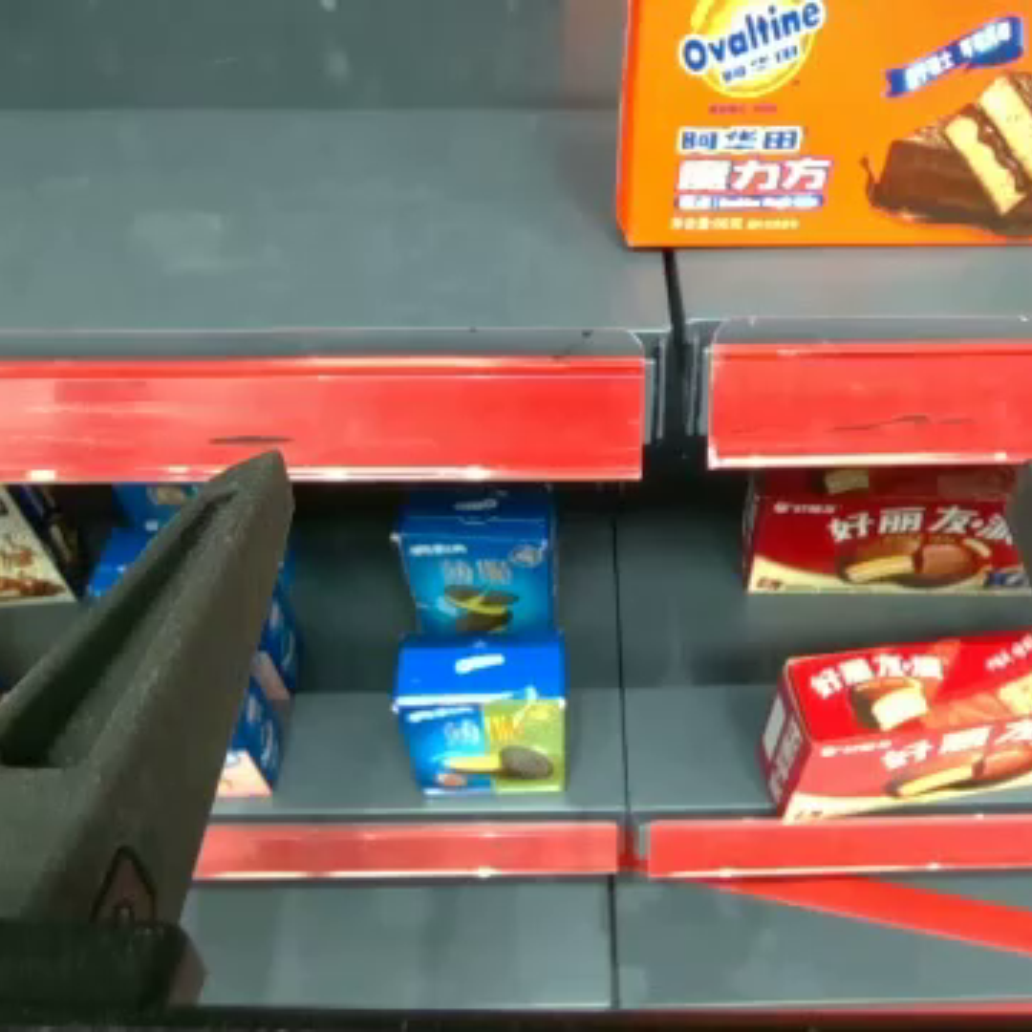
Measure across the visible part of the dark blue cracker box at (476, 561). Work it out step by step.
True span ≈ 8.6 cm
Edge pixels: (405, 561), (554, 561)
Apparent span = 554 - 405 = 149 px
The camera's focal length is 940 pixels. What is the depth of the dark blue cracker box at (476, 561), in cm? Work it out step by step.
Distance = focal length * true span / apparent span = 940 * 8.6 / 149 = 54.3 cm
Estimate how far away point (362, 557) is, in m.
0.642
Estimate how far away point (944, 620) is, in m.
0.620
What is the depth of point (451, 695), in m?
0.465
